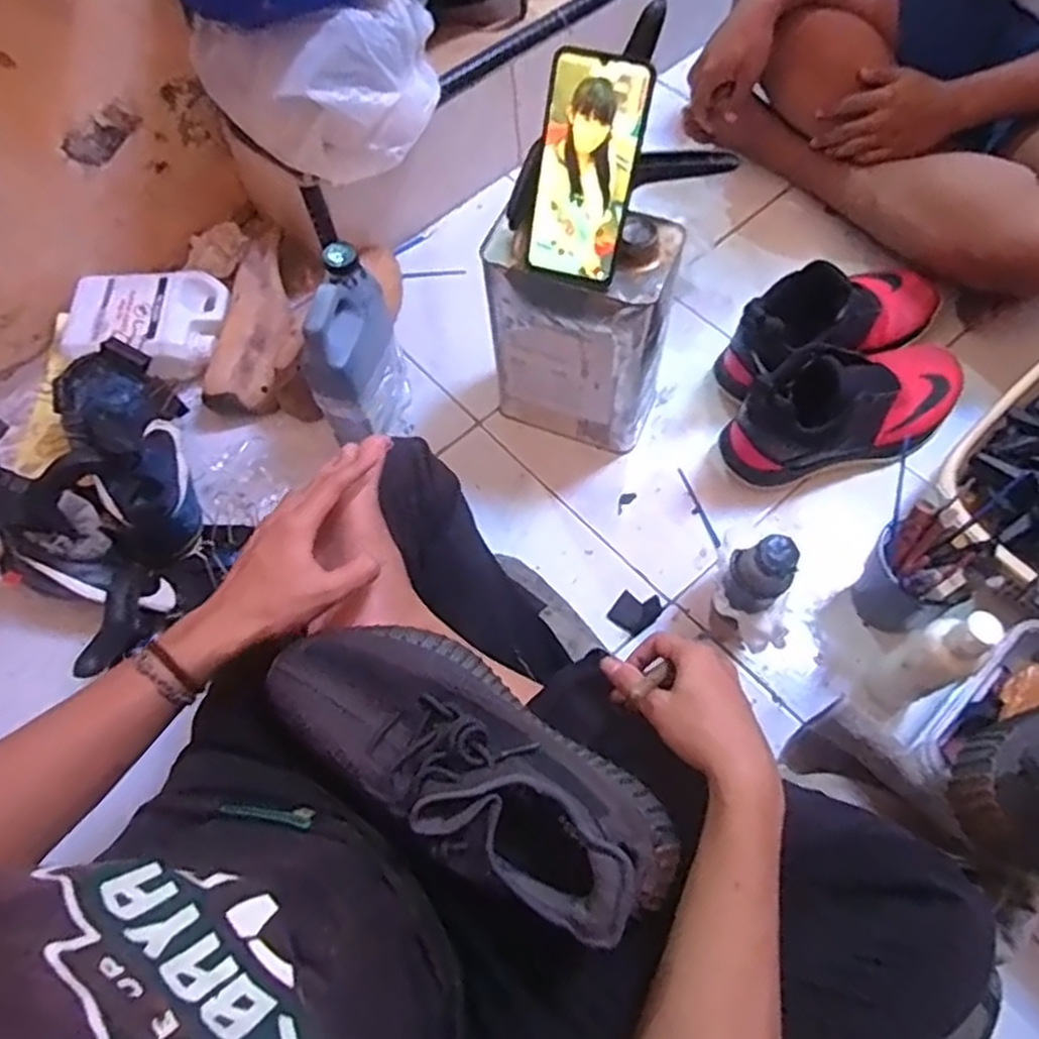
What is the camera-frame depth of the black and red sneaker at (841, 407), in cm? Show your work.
Opposite edges: (720, 435), (963, 379)
Real size across the view ≈ 25.8 cm
Apparent size = √((963 - 720)² + (435 - 379)²) = 249 px
Focal length ≈ 740 px
Depth = focal length · real size / apparent size = 740 · 25.8 / 249 = 76.7 cm
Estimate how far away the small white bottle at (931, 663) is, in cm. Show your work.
Opposite edges: (861, 699), (1003, 624)
Real size across the view ≈ 13.3 cm
Apparent size = √((1003 - 861)² + (699 - 624)²) = 161 px
Depth = focal length · real size / apparent size = 740 · 13.3 / 161 = 61.1 cm
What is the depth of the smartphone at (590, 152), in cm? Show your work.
Opposite edges: (607, 54), (562, 278)
Real size across the view ≈ 18.2 cm
Apparent size = √((607 - 562)² + (278 - 54)²) = 228 px
Depth = focal length · real size / apparent size = 740 · 18.2 / 228 = 59.1 cm
